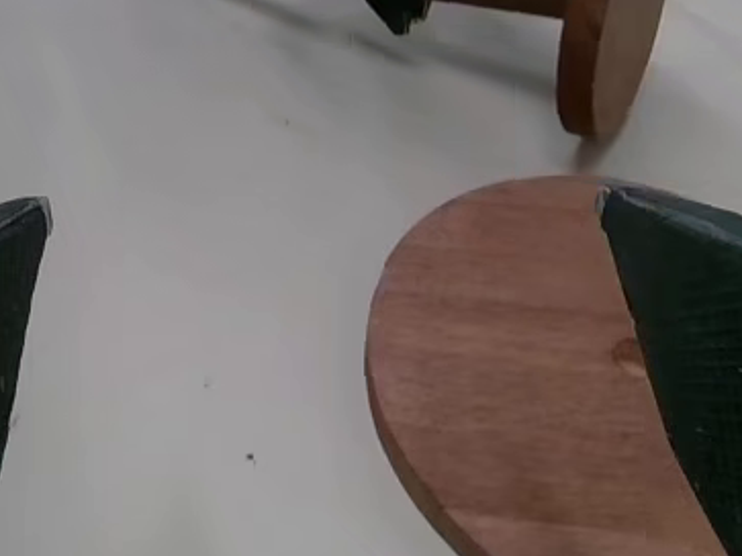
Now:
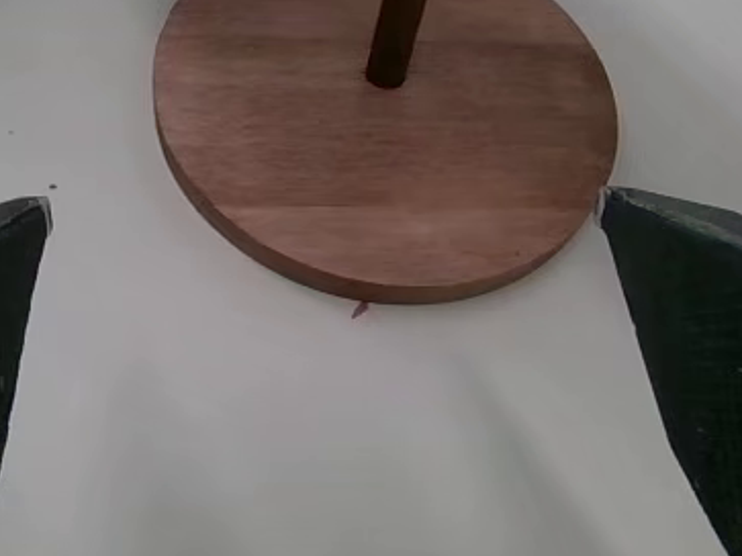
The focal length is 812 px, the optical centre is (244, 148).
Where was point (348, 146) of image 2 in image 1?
[600, 447]
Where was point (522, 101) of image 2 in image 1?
out of view
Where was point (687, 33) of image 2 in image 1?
out of view
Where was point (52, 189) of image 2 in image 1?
[251, 461]
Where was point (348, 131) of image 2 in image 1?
[599, 428]
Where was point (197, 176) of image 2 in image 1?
[420, 468]
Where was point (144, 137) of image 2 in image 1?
[354, 408]
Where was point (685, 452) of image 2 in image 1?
on the gripper
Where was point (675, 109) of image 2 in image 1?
out of view
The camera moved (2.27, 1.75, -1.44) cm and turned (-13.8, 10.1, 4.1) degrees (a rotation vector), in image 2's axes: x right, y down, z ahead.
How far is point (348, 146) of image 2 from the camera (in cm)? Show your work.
In image 1: (600, 447)
Lens distortion: small
With the camera's turn undone = (600, 447) rotated by (13.8, -10.1, -4.1) degrees = (438, 210)
Parallax in x = 438 − 348 = 90 px
Pixels from centre = 438 − 244 = 194 px
Depth = (focal length × move right − pixels from centre × move ahead) / parallax = (812 × 2.27 − 194 × (-1.44)) / 90 = (1843.24 − (-279.36)) / 90 = 2122.6 / 90 = 23.6 cm
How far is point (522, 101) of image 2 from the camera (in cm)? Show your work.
In image 1: out of view, so can't triangulate
Depth by eye ≈ 24.3 cm
